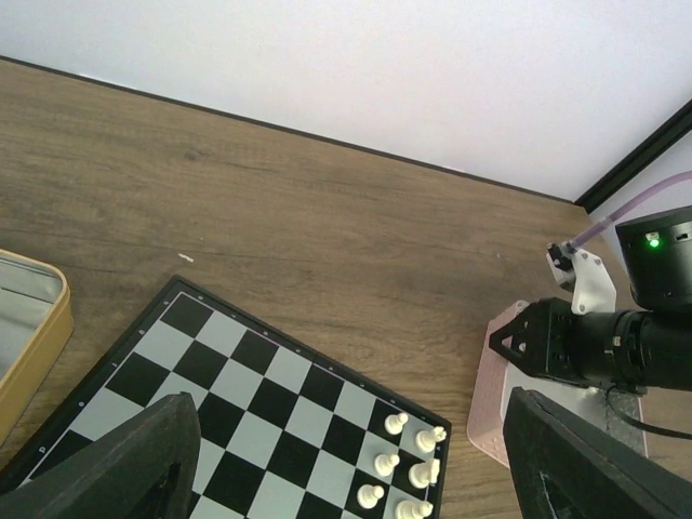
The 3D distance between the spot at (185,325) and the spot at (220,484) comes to 123 mm.
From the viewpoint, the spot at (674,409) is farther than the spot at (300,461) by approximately 248 mm.
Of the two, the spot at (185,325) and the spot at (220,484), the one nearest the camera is the spot at (220,484).
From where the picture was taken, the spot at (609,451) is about 63 mm away.
